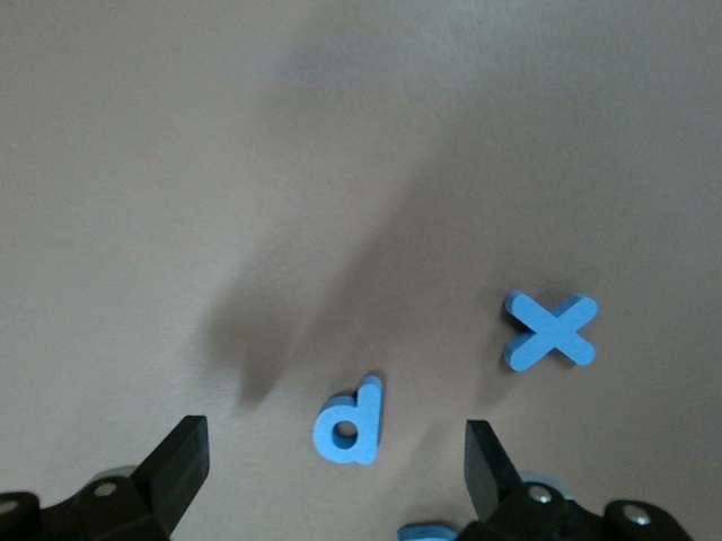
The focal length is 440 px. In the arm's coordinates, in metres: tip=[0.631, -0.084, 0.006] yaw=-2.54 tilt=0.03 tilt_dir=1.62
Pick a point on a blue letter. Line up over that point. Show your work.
Blue letter: pixel (362, 410)
Spot straight below the gripper: (337, 435)
Gap right in the picture ≈ 0.010 m
Gap up in the picture ≈ 0.010 m
Picture right, in the arm's axes = (cos(yaw), sin(yaw)) = (cos(-2.54), sin(-2.54)) = (-0.824, -0.566)
Picture up, in the arm's axes = (-sin(yaw), cos(yaw)) = (0.566, -0.824)
Move = gap right * picture right + gap up * picture up = 0.010 * (-0.824, -0.566) + 0.010 * (0.566, -0.824) = (-0.003, -0.014) m
Goal = tip + move = (0.631, -0.084) + (-0.003, -0.014) = (0.628, -0.098) m
Distance to move = sqrt((-0.003)^2 + (-0.014)^2) = 0.014 m
Lined up before the move (within 0.02 m)? 0.014 < 0.02, so yes
